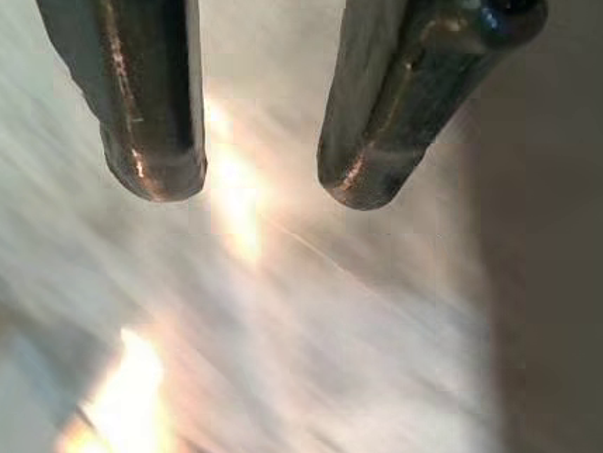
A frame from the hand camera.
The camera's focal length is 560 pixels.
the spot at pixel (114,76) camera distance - 61 millimetres
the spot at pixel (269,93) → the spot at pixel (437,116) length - 810 millimetres
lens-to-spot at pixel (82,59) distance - 60 millimetres
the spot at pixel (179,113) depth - 68 millimetres
